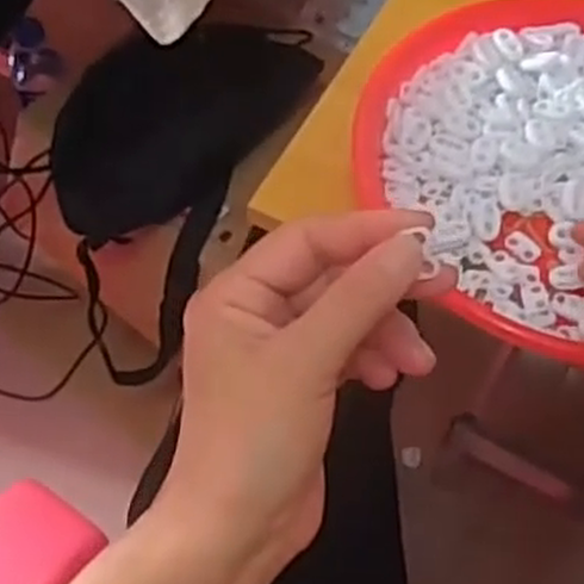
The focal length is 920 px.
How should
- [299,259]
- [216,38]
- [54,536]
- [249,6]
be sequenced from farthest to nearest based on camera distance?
[249,6], [216,38], [54,536], [299,259]

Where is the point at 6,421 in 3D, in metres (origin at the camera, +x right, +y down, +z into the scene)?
(-0.301, 0.136, 0.958)

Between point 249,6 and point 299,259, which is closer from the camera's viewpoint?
point 299,259

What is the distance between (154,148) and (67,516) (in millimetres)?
438

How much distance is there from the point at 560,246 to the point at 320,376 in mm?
235

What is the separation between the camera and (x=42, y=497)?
42.3 cm

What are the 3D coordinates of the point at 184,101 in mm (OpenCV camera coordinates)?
(-93, -162, 788)

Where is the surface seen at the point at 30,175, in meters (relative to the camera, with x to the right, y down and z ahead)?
(-0.230, -0.102, 0.803)

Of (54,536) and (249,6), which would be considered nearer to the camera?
(54,536)

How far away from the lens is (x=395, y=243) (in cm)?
31.4

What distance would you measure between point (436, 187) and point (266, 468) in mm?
249

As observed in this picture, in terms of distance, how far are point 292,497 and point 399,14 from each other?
353 millimetres

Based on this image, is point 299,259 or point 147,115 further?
point 147,115

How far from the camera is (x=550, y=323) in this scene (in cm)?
46.5

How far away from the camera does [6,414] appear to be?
3.144 feet

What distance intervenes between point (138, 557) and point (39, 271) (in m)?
0.740

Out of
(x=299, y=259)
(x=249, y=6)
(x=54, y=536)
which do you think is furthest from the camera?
(x=249, y=6)

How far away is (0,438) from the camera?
953 millimetres

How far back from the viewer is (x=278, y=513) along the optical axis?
0.297 metres

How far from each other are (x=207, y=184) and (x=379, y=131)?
0.323 meters

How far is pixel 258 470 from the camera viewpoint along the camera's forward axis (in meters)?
0.291

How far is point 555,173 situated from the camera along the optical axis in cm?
50.0

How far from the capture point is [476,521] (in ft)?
2.948
